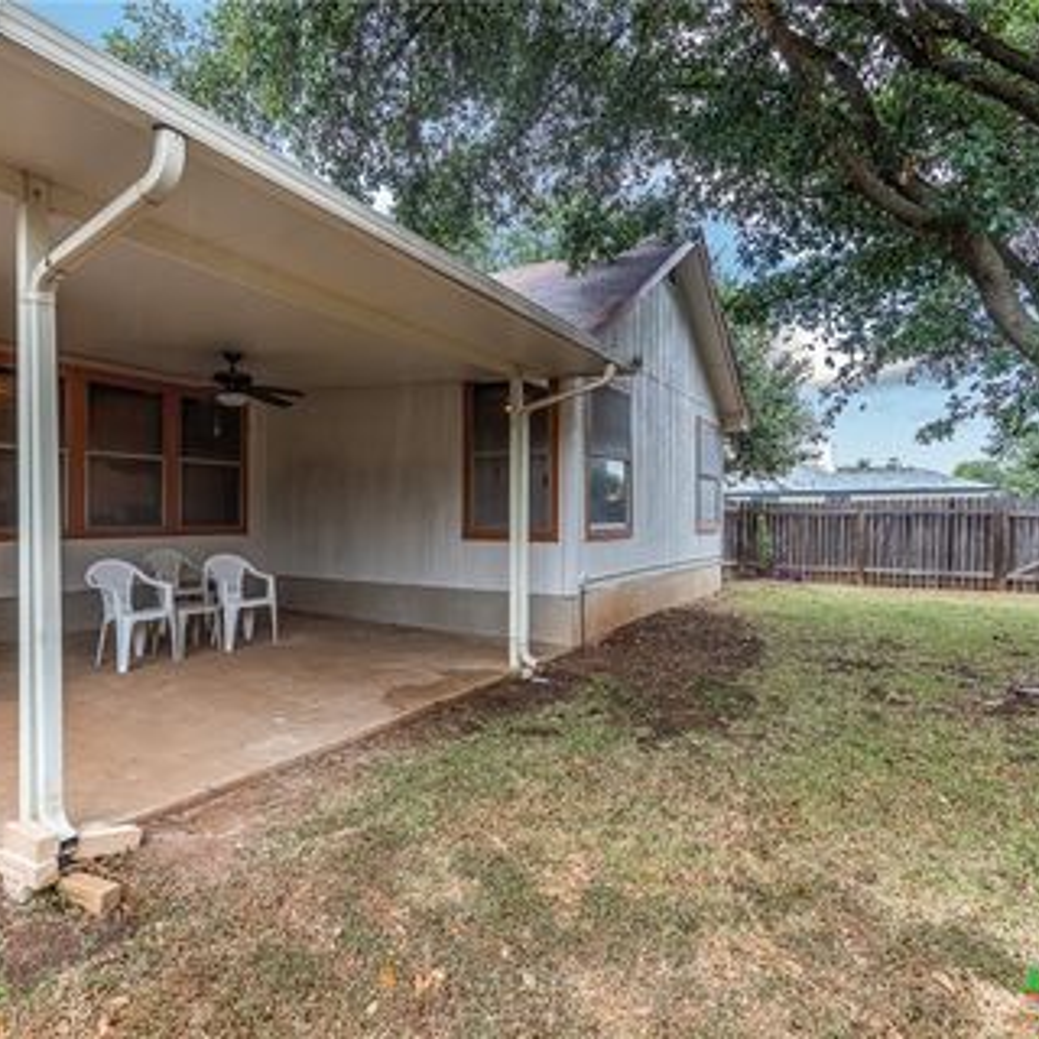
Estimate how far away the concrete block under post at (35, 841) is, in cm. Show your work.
Endpoints: (2, 835), (60, 847)
True size ≈ 20.8 cm
Apparent size = √((60 − 2)² + (847 − 835)²) = 59 px
Focal length ≈ 740 px
Depth = focal length × true size / apparent size = 740 × 20.8 / 59 = 260.9 cm
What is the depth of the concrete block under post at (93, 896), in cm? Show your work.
Endpoints: (57, 884), (120, 901)
True size ≈ 22.6 cm
Apparent size = √((120 − 57)² + (901 − 884)²) = 65 px
Depth = focal length × true size / apparent size = 740 × 22.6 / 65 = 257.3 cm
